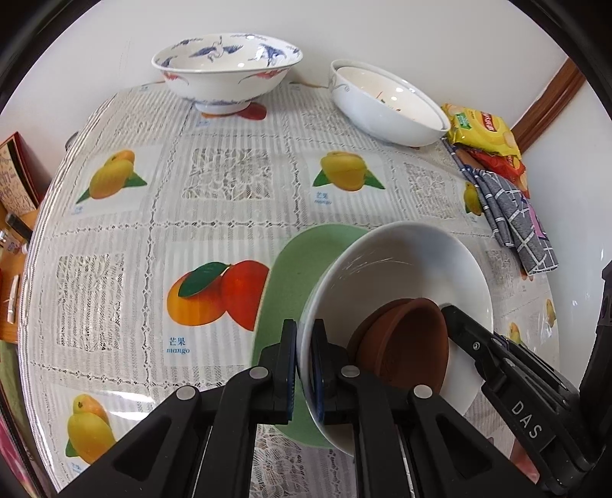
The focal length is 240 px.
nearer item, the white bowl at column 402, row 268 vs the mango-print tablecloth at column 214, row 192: The white bowl.
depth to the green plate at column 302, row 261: 0.145 metres.
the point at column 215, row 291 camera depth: 0.162 metres.
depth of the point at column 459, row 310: 0.124 metres.
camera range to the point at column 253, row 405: 0.067 metres.
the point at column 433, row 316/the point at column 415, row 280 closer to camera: The point at column 433, row 316.
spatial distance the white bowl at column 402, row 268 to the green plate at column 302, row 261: 0.061 metres.
